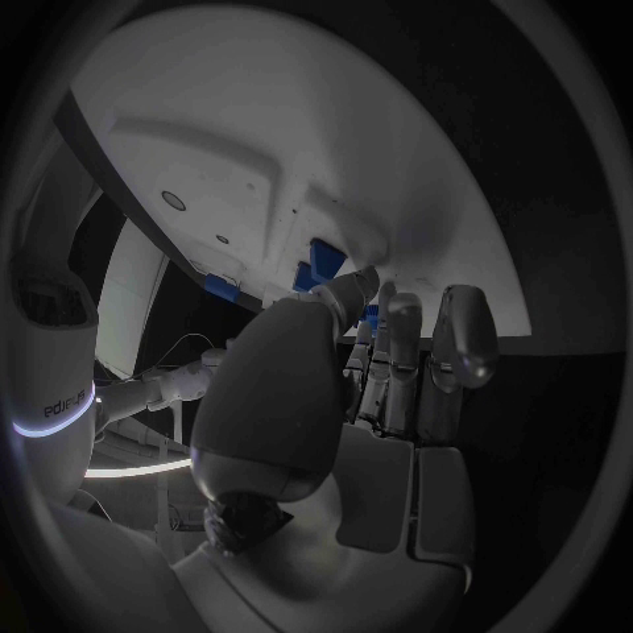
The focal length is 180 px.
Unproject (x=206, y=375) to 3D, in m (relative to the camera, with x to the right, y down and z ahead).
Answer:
(-0.297, 0.120, 0.409)

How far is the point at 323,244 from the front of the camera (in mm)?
99

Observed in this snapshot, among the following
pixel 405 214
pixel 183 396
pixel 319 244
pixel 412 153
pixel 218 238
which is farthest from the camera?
pixel 183 396

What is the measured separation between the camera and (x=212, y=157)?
61mm

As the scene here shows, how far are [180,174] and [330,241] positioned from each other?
3.74 inches

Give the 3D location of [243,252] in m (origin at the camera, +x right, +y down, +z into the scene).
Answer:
(-0.071, -0.049, 0.155)

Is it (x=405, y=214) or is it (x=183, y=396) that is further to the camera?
(x=183, y=396)

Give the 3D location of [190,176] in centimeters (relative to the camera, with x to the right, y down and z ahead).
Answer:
(-7.1, -6.3, 7.3)

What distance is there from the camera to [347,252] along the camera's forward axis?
0.10 m

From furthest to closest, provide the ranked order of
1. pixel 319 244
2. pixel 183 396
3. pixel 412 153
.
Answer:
pixel 183 396, pixel 319 244, pixel 412 153

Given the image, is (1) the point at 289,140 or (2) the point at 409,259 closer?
(1) the point at 289,140

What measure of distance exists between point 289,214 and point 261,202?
1.9 centimetres

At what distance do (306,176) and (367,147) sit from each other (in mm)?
30

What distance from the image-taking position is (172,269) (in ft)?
4.02

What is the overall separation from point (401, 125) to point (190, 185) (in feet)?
0.36

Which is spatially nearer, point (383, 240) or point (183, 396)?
point (383, 240)

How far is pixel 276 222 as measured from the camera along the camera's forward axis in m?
0.11

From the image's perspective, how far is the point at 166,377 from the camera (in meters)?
0.44

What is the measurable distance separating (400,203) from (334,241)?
0.132 ft

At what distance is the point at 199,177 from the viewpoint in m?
0.07

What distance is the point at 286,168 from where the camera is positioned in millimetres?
69

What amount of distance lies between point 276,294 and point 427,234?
208 mm

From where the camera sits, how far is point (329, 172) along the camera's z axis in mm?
65
